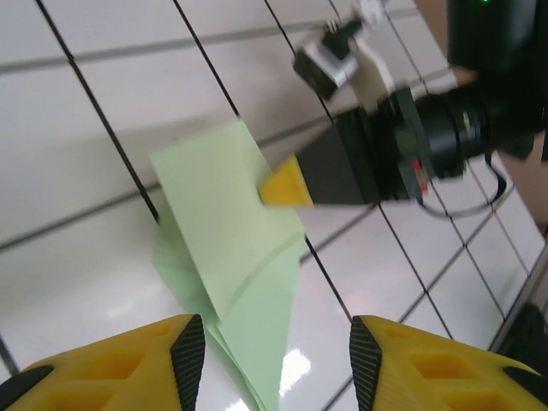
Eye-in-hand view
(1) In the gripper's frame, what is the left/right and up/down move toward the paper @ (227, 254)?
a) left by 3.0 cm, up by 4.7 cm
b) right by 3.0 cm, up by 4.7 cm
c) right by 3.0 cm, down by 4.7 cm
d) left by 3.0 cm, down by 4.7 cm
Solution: d
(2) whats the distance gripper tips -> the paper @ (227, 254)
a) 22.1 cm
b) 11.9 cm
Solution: b
